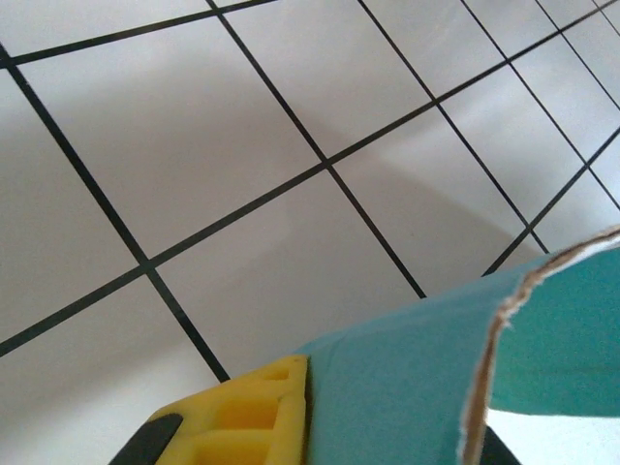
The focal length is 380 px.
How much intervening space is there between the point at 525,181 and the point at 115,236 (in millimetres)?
247

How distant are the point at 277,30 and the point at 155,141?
10.0 centimetres

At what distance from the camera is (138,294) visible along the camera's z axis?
0.473 ft

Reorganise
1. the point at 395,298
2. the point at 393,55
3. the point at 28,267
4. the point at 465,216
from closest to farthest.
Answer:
the point at 28,267 < the point at 395,298 < the point at 465,216 < the point at 393,55

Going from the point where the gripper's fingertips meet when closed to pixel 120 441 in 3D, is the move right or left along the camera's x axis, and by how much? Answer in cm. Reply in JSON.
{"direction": "left", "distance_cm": 6.5}

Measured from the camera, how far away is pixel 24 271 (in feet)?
0.435

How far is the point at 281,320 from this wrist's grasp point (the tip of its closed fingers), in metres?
0.070

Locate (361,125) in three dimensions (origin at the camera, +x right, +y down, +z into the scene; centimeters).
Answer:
(3.0, -6.1, 21.4)

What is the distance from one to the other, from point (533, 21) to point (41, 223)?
0.393m

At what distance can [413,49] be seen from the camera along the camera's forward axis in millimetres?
254

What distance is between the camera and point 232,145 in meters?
0.180

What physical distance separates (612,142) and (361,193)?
0.848ft

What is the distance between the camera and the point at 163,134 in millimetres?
168

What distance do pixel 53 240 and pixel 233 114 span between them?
0.311ft

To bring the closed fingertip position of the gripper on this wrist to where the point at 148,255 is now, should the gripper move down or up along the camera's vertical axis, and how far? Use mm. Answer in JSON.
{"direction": "up", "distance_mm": 26}

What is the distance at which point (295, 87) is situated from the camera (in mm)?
205

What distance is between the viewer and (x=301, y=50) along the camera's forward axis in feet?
0.706

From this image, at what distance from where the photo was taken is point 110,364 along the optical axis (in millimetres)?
134

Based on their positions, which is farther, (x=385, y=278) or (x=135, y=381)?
(x=385, y=278)

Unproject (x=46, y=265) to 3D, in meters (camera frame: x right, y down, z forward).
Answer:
(-0.094, 0.011, 0.136)

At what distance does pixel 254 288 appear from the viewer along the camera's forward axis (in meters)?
0.162

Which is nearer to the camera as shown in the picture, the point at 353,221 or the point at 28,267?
the point at 28,267

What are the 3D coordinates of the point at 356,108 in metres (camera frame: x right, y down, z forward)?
(0.027, -0.072, 0.217)

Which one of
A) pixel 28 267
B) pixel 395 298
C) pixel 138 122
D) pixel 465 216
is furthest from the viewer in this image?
pixel 465 216

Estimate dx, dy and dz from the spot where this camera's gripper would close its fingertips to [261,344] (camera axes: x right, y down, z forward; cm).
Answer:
(-2.1, 1.0, 6.2)

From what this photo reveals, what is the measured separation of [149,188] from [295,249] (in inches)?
2.66

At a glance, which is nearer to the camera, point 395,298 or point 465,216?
point 395,298
